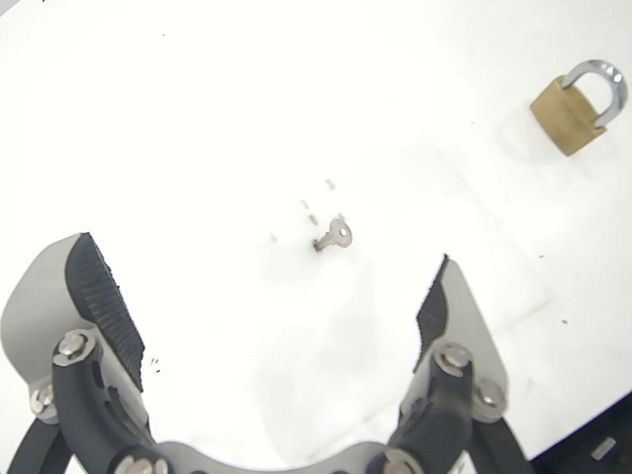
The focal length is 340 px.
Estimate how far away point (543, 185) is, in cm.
22.7
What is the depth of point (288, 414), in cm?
23.5
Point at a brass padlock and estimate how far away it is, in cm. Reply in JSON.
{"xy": [573, 110], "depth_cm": 20.2}
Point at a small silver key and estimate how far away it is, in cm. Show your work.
Pixel: (337, 235)
Opposite edges: (315, 249), (348, 227)
Size in the image = sqrt((348 - 315)^2 + (249 - 227)^2) = 40 px
True size: about 2.8 cm
Depth = focal length * true size / size in the image = 340 * 2.8 / 40 = 23.8 cm
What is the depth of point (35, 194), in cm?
30.0
